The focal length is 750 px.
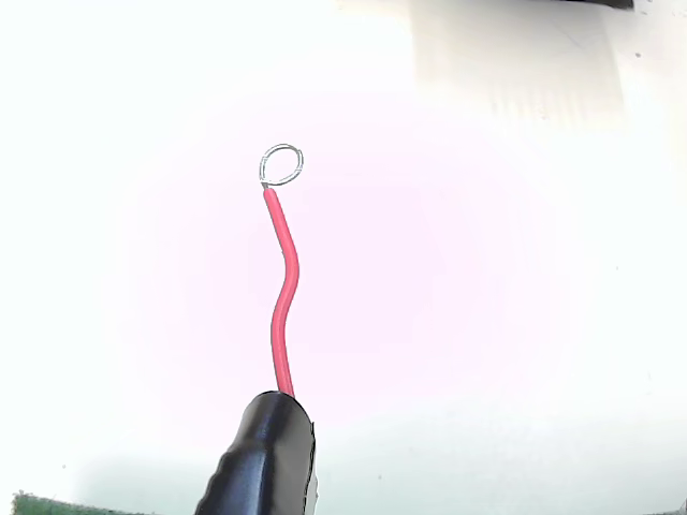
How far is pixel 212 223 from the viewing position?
26.5 cm

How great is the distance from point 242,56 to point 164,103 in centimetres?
3.9

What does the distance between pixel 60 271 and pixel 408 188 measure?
0.441 feet

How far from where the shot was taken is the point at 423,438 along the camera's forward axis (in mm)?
229

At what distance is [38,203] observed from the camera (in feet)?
0.89

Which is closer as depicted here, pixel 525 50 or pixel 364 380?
pixel 364 380

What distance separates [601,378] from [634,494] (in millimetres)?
43

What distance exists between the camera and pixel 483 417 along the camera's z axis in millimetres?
232

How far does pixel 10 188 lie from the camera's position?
0.903ft

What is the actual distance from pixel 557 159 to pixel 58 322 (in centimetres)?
19.7

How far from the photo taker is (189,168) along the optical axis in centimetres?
27.5

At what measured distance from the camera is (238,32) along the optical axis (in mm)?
305

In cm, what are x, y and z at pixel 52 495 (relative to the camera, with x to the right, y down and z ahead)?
(-10.8, 8.1, 22.2)

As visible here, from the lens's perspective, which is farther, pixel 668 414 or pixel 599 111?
pixel 599 111

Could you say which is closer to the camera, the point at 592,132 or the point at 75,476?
the point at 75,476

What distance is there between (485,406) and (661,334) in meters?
0.07

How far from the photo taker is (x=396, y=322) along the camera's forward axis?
0.25 m

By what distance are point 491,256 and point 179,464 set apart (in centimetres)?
12.8

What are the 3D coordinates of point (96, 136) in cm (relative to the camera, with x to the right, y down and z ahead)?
(-11.0, -5.1, 28.4)

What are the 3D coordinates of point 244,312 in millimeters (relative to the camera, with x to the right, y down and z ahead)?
(-40, 18, 249)

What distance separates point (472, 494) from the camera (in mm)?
221
